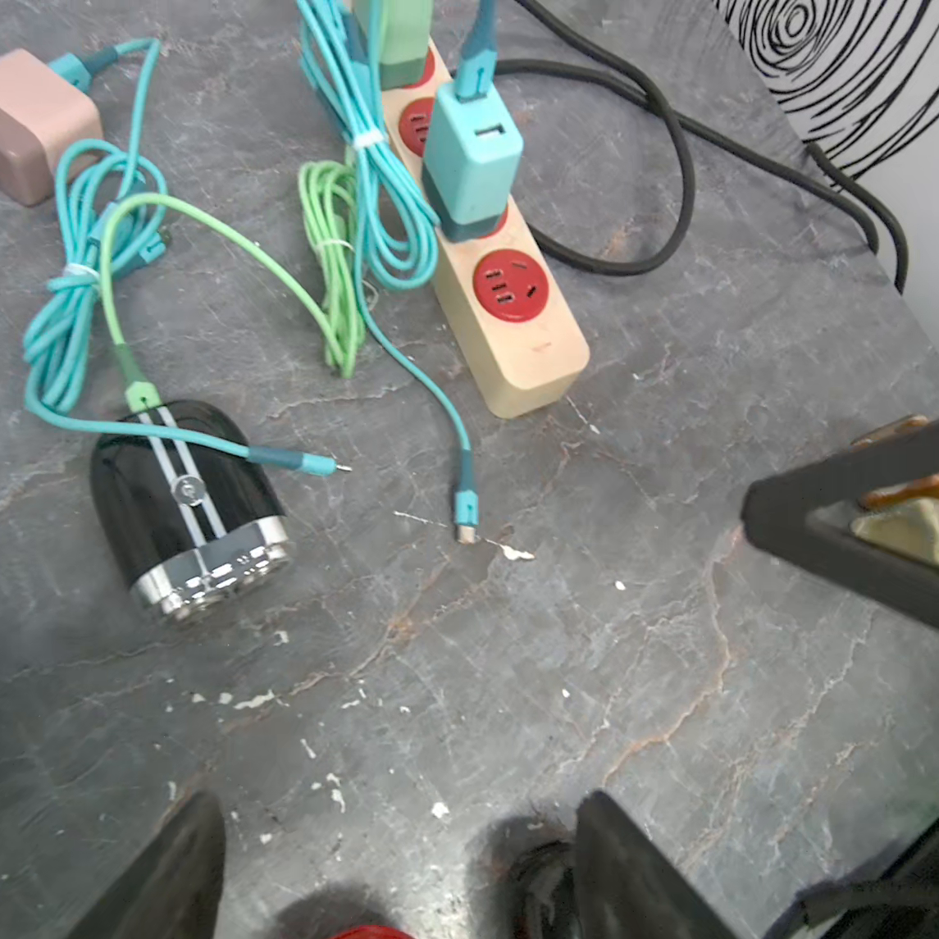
From the camera's view, is the claim 'the plugged black shaver located at 183,503 is not left of the wooden power strip located at 532,375' mistaken? Return JSON. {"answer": "yes"}
Do you agree or disagree: the gripper isn't to the right of the wooden power strip located at 532,375 in the wrist camera image. Return JSON. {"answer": "agree"}
Could the gripper sweep through the whole left half of the photo and hit the plugged black shaver located at 183,503? Return JSON. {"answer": "yes"}
